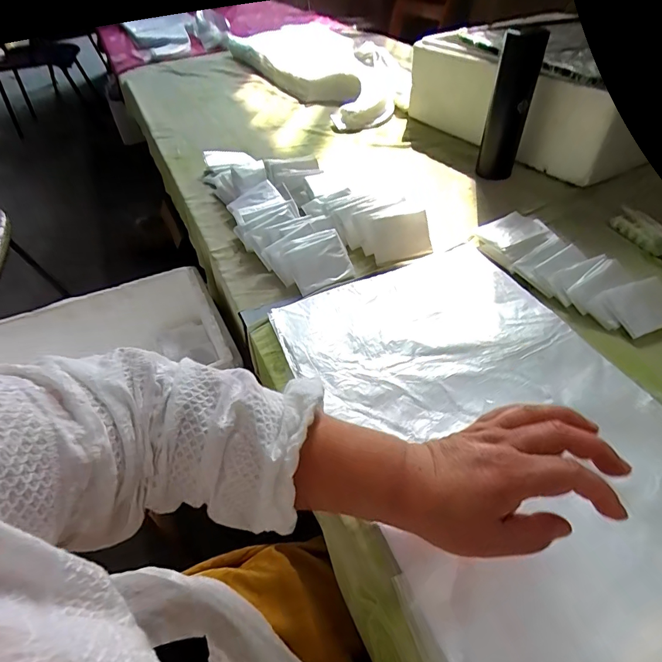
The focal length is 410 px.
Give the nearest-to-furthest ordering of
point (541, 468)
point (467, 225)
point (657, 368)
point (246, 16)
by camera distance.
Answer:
point (541, 468), point (657, 368), point (467, 225), point (246, 16)

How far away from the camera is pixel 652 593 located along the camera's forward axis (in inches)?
11.38

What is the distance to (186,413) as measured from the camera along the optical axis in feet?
0.935

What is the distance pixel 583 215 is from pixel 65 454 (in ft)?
2.440

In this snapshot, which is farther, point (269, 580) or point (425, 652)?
point (269, 580)

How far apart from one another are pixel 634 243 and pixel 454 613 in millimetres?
570

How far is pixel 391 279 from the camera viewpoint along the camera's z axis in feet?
1.866

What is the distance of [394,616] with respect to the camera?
0.310 metres

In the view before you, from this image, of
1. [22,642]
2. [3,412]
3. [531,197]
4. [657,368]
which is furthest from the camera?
[531,197]

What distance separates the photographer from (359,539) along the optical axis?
0.350m

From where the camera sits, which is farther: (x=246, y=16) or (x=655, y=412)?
(x=246, y=16)

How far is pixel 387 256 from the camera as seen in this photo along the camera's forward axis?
23.80 inches

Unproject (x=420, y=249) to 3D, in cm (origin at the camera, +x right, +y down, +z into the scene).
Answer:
(13.1, -12.0, 60.8)

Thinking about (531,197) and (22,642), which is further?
(531,197)

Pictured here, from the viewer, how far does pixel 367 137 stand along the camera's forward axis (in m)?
0.933

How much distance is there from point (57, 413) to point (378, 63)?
1.343 meters

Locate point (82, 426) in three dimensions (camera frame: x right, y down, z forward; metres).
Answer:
(-0.141, 0.054, 0.235)

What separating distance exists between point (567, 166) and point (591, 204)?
85 mm

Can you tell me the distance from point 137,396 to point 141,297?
481mm

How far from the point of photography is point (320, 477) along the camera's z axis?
1.003ft

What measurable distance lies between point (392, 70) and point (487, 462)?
1.333 m

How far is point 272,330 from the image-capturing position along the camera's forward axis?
522 millimetres

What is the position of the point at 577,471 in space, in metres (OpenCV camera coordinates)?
(0.158, 0.090, 0.266)
